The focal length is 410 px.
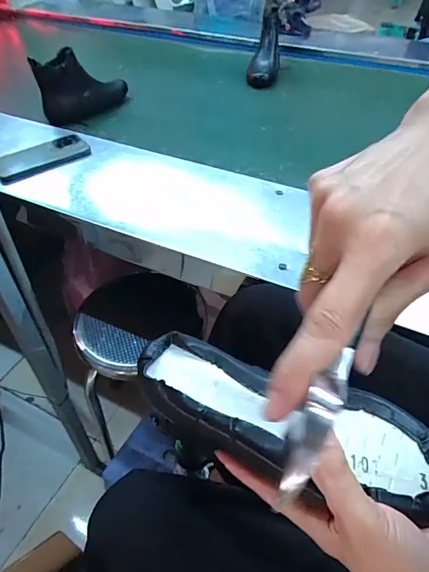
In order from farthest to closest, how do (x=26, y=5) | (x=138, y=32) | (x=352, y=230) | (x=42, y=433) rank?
(x=26, y=5) → (x=138, y=32) → (x=42, y=433) → (x=352, y=230)

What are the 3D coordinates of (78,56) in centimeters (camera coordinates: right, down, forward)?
(-52.8, -89.4, 158.7)

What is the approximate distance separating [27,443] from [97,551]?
37.62 inches

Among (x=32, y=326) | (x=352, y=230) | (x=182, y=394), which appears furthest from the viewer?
(x=32, y=326)

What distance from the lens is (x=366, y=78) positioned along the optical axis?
1.168 m

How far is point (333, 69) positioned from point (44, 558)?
1.369 meters

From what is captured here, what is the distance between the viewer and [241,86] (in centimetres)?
108.9

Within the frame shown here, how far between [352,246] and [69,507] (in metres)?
1.162

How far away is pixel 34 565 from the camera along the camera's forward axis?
2.274ft

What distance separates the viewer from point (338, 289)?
16.9 cm

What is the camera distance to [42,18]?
157.7 cm

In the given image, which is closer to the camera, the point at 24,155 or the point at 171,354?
the point at 171,354

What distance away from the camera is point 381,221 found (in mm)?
169

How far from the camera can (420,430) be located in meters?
0.274

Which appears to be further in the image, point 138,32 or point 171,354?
point 138,32

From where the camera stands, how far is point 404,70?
115.3 centimetres

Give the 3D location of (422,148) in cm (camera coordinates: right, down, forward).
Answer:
(9.5, -6.3, 18.6)

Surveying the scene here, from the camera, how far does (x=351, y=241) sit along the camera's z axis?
0.174 metres

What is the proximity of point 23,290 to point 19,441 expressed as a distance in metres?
0.708

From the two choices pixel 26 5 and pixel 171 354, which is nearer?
pixel 171 354

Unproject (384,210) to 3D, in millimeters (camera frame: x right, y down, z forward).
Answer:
(71, -32, 171)

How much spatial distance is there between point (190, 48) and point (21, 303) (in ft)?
3.515

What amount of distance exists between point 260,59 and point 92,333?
0.832 meters
